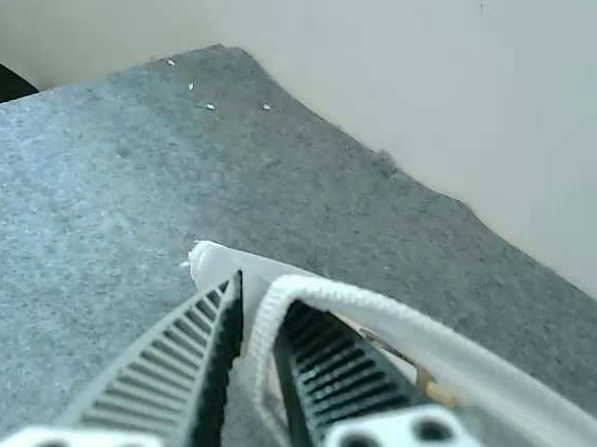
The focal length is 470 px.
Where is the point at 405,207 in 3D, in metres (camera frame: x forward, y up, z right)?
(0.439, 0.015, 0.100)

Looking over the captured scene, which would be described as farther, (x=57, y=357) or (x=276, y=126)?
(x=276, y=126)

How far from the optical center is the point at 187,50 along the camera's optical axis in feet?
2.026

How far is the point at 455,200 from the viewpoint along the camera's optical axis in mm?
462

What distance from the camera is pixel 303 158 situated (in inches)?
17.82

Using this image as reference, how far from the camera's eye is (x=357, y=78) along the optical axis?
484mm

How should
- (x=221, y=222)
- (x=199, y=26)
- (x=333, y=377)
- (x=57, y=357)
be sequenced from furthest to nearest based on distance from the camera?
1. (x=199, y=26)
2. (x=221, y=222)
3. (x=57, y=357)
4. (x=333, y=377)

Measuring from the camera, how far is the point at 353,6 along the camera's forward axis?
1.557 feet

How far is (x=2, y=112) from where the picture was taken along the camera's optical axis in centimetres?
40.5

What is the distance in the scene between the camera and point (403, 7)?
44.8cm

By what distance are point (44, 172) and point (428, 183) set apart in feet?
1.130

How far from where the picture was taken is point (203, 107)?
0.470 meters

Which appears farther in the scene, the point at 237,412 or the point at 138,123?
the point at 138,123

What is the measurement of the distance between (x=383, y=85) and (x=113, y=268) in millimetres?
307

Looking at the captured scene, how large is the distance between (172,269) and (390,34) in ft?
1.005

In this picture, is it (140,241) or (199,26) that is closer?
(140,241)

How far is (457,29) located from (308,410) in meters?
0.422

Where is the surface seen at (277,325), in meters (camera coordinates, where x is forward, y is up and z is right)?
(0.111, -0.024, -0.005)

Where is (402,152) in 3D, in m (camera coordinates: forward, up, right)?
(0.475, 0.072, 0.105)

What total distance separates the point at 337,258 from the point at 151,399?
299mm

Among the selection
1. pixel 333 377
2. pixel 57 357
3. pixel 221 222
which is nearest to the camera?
pixel 333 377

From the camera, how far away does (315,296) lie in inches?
4.46

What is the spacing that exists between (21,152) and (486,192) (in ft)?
1.331
